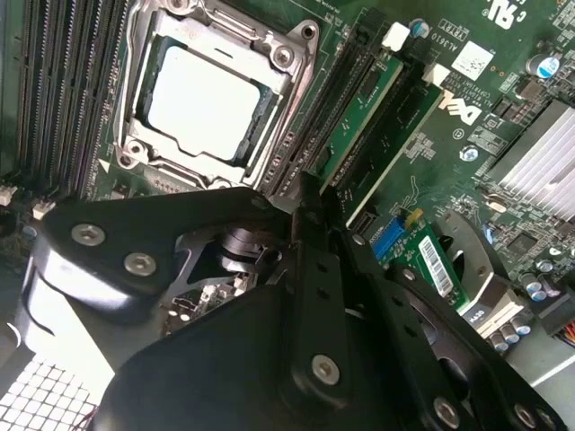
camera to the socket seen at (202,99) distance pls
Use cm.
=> Around 15.7 centimetres
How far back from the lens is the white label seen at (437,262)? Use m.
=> Around 0.148 metres
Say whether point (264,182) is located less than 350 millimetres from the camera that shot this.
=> Yes
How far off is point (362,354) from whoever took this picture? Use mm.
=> Around 82 millimetres
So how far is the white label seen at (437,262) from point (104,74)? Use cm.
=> Around 16.8 centimetres
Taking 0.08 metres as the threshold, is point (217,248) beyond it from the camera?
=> Yes
